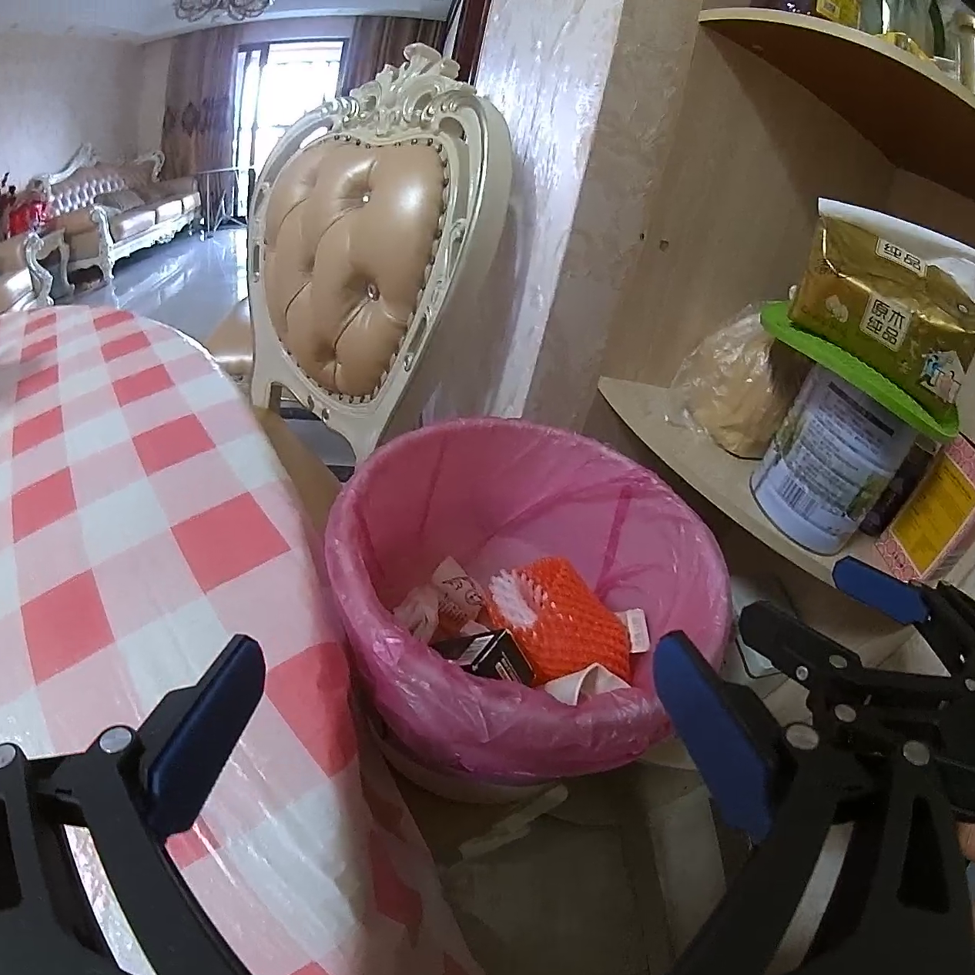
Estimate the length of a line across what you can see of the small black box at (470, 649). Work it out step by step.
Real size ≈ 5.6 cm
Edge pixels: (436, 643), (527, 659)
Size in the image = √((527 − 436)² + (659 − 643)²) = 92 px
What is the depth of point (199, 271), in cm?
314.8
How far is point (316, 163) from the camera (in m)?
0.533
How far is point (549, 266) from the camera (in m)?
0.389
